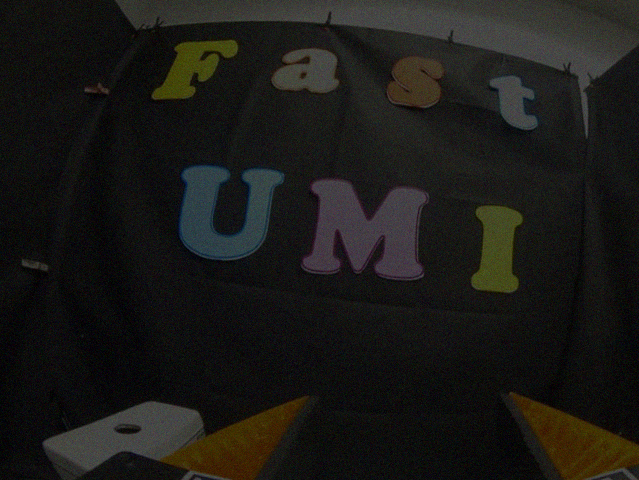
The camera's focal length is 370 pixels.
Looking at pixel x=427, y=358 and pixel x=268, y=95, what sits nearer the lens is pixel x=427, y=358.
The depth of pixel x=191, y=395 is 95.5 centimeters.
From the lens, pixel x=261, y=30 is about 126.2 centimeters away.
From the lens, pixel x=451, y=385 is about 93.4 centimeters away.
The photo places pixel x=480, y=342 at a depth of 95.6 centimeters.
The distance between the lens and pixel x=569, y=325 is 95.8 centimeters.
